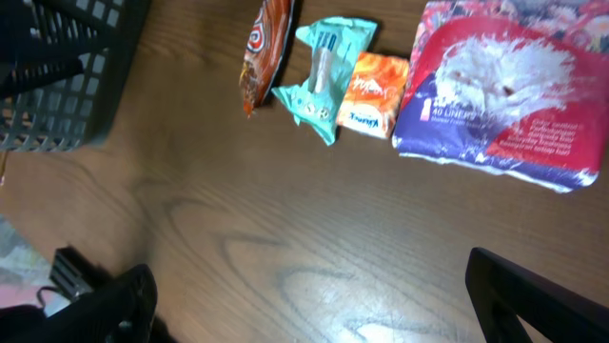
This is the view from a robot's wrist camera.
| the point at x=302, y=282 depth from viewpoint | 33.7 centimeters |
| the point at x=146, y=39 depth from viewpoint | 50.5 centimeters |
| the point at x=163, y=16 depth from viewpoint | 48.8 centimeters |
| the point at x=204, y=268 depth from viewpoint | 40.8 centimeters |
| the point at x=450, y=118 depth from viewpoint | 22.2 centimeters |
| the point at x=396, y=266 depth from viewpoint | 29.1 centimeters |
